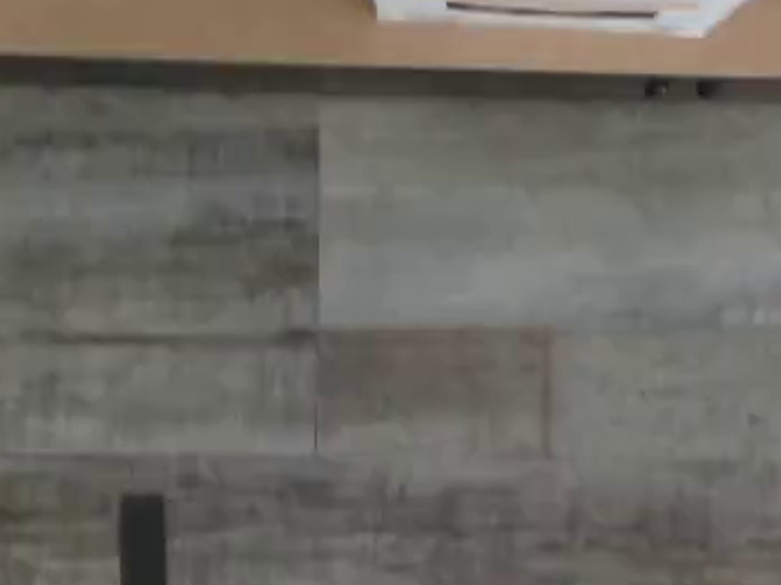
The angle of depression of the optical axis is 87 degrees.
